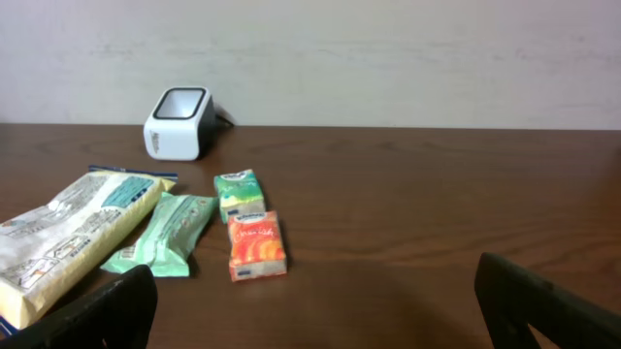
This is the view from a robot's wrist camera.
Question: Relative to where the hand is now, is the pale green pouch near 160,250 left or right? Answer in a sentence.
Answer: Relative to my fingers, the pale green pouch near 160,250 is on my left.

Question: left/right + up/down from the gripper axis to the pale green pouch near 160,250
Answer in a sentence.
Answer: To center the pale green pouch near 160,250 on the tool axis, the gripper moves 14 cm to the left and 12 cm down.

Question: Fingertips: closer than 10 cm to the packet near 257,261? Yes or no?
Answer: No.

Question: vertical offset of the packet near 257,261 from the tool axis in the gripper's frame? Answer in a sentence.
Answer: The up/down move of the end effector in its own frame that lines it up with the packet near 257,261 is 12 cm down.

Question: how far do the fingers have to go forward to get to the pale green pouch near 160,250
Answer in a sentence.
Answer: Along where the gripper points, the separation between its tips and the pale green pouch near 160,250 is 16 cm.

